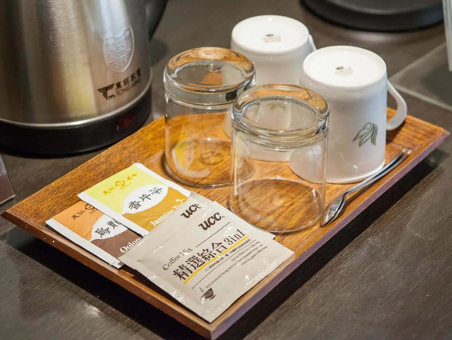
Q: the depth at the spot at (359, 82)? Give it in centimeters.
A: I'd say 62.4 centimeters.
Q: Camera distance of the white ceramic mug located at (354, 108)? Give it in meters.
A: 0.629 meters, roughly.
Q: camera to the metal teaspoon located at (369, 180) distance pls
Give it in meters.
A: That's 0.656 meters.
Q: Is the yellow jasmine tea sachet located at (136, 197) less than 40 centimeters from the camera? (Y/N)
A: N
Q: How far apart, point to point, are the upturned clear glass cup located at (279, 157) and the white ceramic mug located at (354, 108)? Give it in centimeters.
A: Around 7.8 centimeters.
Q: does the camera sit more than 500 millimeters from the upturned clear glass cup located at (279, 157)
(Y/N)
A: Y
